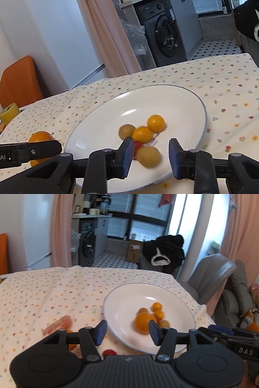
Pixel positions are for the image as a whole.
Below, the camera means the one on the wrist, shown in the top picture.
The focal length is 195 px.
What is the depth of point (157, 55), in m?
1.749
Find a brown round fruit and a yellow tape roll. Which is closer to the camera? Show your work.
Brown round fruit: pixel (149, 156), depth ≈ 22.4 cm
Yellow tape roll: pixel (9, 112), depth ≈ 52.9 cm
Depths: 22.4 < 52.9
Closer to the camera: brown round fruit
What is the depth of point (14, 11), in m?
0.907
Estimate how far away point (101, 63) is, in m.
1.271
